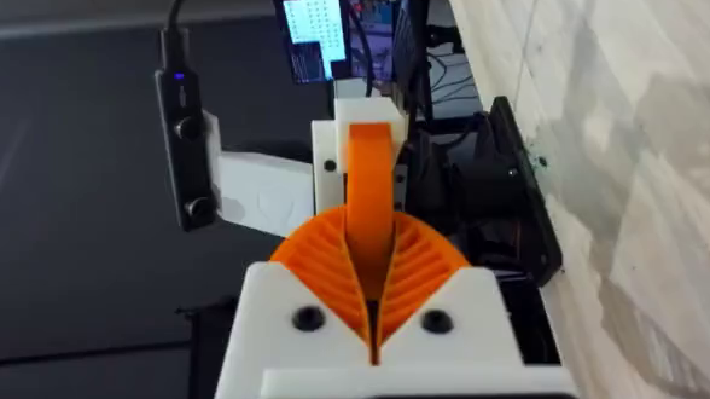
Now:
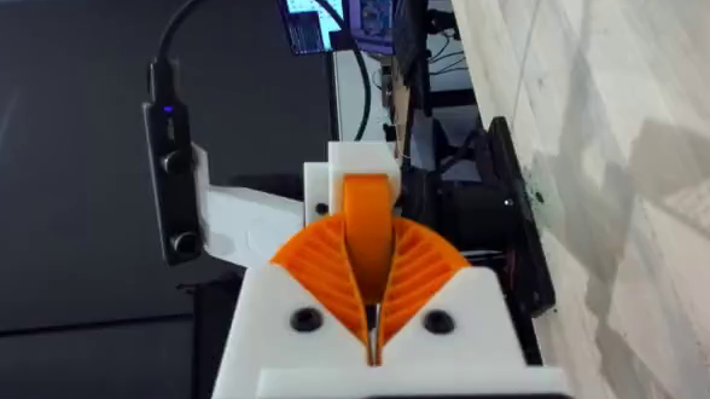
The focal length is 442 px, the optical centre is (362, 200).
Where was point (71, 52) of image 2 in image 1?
[79, 83]
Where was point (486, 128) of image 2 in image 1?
[487, 111]
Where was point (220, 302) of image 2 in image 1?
[219, 328]
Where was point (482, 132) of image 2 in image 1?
[484, 115]
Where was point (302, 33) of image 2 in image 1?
[304, 62]
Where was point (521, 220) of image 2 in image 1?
[525, 188]
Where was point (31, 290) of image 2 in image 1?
[27, 317]
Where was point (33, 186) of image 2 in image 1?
[34, 213]
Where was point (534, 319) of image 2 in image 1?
[541, 288]
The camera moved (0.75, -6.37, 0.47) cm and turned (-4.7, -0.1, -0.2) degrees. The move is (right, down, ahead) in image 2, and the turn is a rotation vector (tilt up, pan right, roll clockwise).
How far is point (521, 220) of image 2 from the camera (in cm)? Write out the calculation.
Match in image 1: (525, 188)
Lens distortion: small
Corrected for the turn = (525, 188) rotated by (4.7, 0.1, 0.2) degrees = (527, 152)
Disparity in y = 152 - 220 = -68 px
Pixels from centre = 152 - 200 = -48 px
Depth = (focal length * move down - pixels from centre * move ahead) / disparity = (442 * (-6.37) - (-48) * 0.47) / (-68) = (-2815.54 - (-22.56)) / (-68) = -2792.98 / (-68) = 41.1 cm
